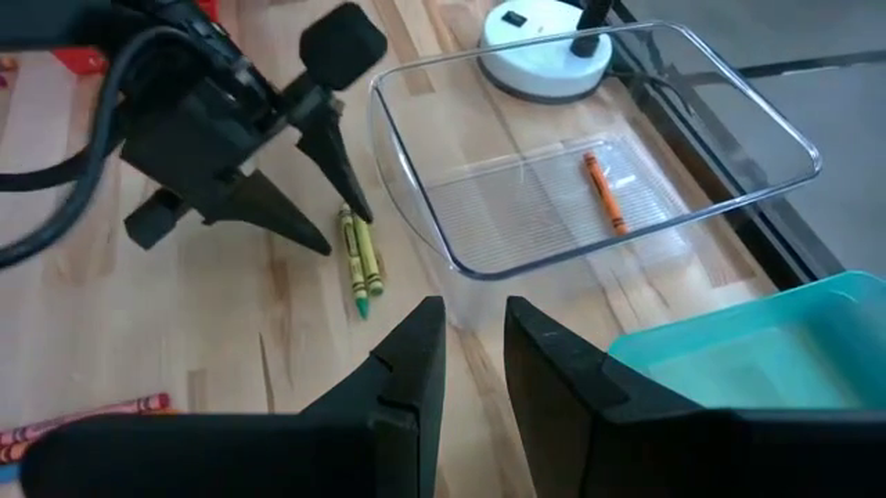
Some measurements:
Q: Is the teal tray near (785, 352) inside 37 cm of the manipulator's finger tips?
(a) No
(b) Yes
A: b
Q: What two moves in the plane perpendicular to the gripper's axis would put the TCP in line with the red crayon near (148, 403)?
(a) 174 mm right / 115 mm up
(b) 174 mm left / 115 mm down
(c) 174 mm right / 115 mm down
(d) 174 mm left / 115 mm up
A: b
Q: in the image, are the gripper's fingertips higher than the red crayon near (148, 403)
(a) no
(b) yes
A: b
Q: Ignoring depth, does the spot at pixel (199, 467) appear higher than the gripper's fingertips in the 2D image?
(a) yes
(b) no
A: b
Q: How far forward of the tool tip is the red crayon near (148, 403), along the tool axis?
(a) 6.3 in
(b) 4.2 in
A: b
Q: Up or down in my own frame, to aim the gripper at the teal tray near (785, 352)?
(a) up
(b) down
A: b
